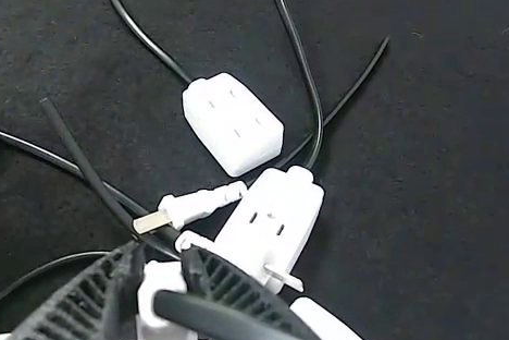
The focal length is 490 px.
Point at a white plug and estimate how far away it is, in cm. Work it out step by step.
Position in the image: (227, 118)
Endpoints: (197, 80), (265, 161)
Size in pixels = √((265 - 197)² + (161 - 80)²) = 106 px
Actual size ≈ 5.4 cm
Distance = focal length · actual size / size in pixels = 490 · 5.4 / 106 = 25.0 cm
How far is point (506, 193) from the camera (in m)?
0.222
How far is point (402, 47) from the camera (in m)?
0.271
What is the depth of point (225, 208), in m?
0.224
